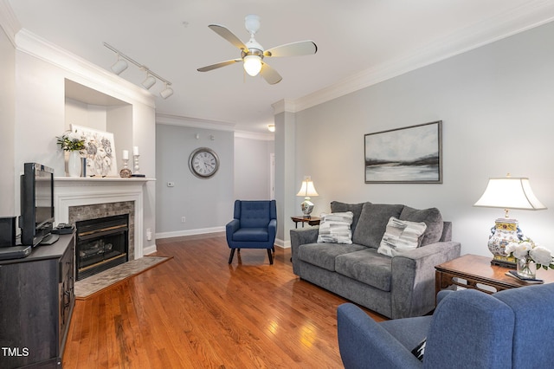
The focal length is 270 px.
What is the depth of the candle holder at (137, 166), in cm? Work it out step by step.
Edges: (139, 154), (138, 176)
Real size ≈ 34.7 cm
Size in the image = sqrt((139 - 138)^2 + (176 - 154)^2) = 22 px
Depth = focal length * real size / size in the image = 270 * 34.7 / 22 = 425.9 cm
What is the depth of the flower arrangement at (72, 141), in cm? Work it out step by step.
Edges: (56, 141), (85, 141)
Real size ≈ 34.0 cm
Size in the image = 85 - 56 = 29 px
Depth = focal length * real size / size in the image = 270 * 34.0 / 29 = 316.6 cm
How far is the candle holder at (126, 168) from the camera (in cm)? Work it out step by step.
Edges: (125, 158), (125, 178)
Real size ≈ 28.6 cm
Size in the image = 178 - 158 = 20 px
Depth = focal length * real size / size in the image = 270 * 28.6 / 20 = 386.1 cm
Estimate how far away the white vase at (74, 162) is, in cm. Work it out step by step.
Edges: (74, 150), (74, 177)
Real size ≈ 32.8 cm
Size in the image = 177 - 150 = 27 px
Depth = focal length * real size / size in the image = 270 * 32.8 / 27 = 328.0 cm
